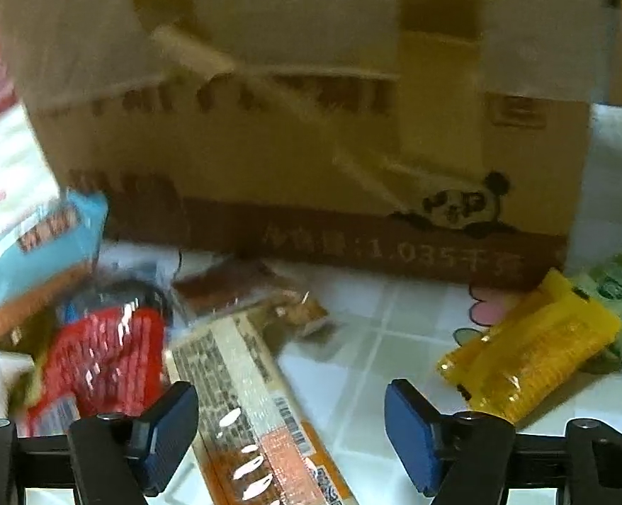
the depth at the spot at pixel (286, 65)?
approx. 21 cm
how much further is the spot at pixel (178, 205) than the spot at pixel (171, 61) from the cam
approx. 6 cm
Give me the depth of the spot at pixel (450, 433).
approx. 9 cm
